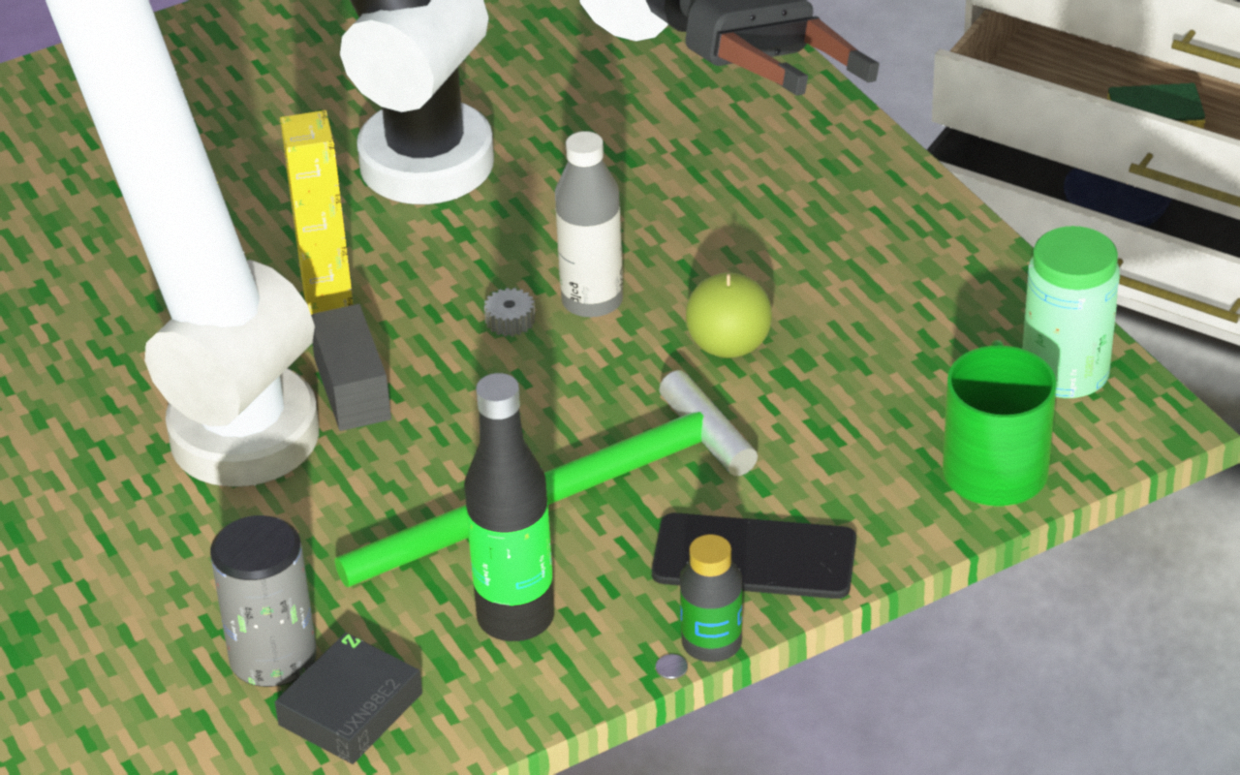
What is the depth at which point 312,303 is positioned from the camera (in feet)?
8.26

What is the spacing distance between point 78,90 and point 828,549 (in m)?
0.93

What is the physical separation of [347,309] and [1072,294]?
1.955 ft

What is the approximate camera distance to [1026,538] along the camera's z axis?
2315mm

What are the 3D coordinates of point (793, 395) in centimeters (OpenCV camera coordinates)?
(14.3, 0.7, 244.2)

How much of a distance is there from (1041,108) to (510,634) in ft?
4.35

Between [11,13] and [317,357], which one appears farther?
[11,13]

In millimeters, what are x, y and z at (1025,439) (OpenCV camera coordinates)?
(313, 40, 2294)

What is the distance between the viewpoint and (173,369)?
232.9 centimetres

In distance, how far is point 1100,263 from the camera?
7.710 feet

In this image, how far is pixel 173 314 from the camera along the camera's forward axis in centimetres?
231.5

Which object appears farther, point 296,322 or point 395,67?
point 395,67

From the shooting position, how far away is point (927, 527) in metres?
2.32

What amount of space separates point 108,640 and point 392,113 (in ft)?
1.95

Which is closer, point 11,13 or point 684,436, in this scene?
point 684,436

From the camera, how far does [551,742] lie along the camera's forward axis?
2.17 meters

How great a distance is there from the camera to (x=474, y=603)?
227.7 centimetres
